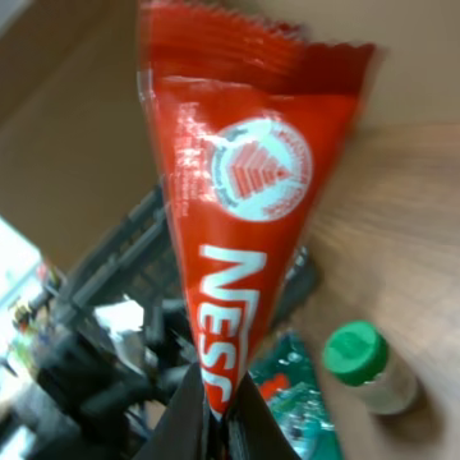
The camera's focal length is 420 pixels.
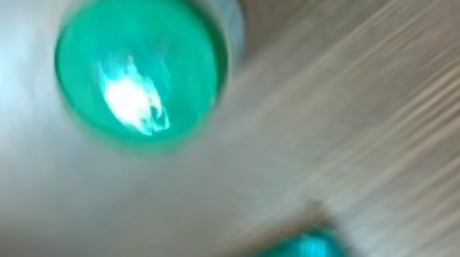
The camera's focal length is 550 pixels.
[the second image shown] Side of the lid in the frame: left.
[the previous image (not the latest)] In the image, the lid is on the right.
